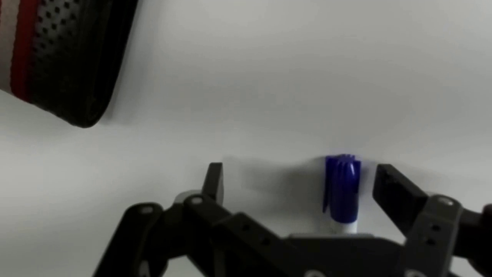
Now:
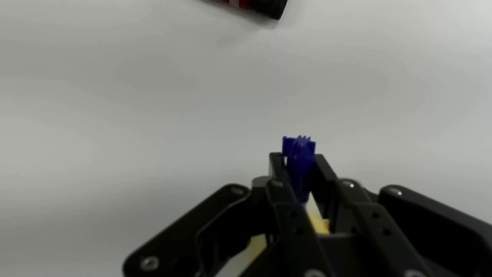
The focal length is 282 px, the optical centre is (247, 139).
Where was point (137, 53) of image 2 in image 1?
out of view
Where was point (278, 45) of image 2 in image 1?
[109, 151]
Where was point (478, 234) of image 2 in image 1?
on the gripper
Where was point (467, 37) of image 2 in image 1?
[421, 181]
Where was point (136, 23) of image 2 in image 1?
out of view
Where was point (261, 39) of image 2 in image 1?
[84, 139]
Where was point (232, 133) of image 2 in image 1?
[61, 250]
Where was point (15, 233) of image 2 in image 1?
out of view
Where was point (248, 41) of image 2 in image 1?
[65, 140]
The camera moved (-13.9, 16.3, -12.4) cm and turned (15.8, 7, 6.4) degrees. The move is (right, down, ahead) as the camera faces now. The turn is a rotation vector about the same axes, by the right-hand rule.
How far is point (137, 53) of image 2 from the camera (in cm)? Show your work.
In image 1: out of view, so can't triangulate
Depth by eye ≈ 28.5 cm
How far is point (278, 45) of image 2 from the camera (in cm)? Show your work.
In image 1: (109, 151)
Lens distortion: small
Corrected for the turn = (109, 151) rotated by (-15.8, -7, -6.4) degrees = (60, 256)
Disparity in x = 60 − 278 = -218 px
Pixels from centre = 60 − 247 = -187 px
Depth = (focal length × move right − pixels from centre × move ahead) ÷ disparity = (282 × (-13.9) − (-187) × (-12.4)) ÷ (-218) = (-3919.8 − 2318.8) ÷ (-218) = -6238.6 ÷ (-218) = 28.6 cm
